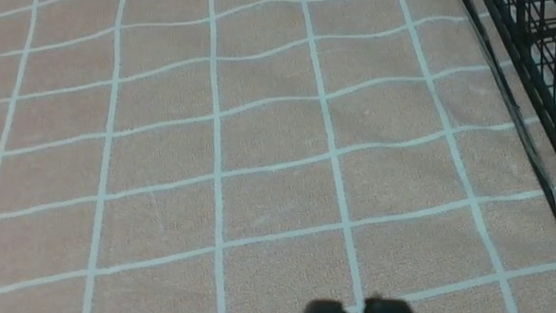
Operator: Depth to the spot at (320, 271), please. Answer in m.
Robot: 0.31
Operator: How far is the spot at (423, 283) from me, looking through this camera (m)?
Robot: 0.30
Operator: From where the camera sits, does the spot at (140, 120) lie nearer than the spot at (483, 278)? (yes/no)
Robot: No
